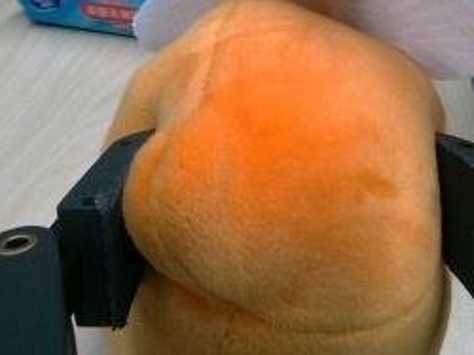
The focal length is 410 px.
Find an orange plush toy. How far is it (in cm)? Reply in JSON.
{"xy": [289, 179], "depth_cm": 7.0}
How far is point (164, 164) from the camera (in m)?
0.072
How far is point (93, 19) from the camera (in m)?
0.333
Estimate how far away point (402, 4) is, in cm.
9.4
